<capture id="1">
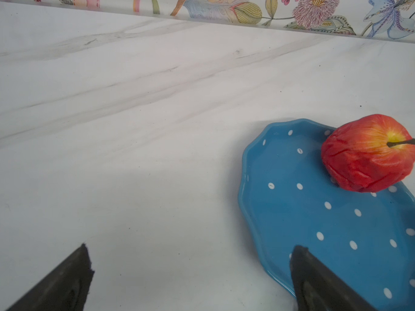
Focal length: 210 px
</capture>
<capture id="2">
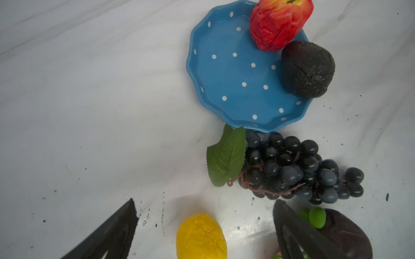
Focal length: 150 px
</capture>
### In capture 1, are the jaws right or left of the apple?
left

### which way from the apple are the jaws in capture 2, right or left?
left

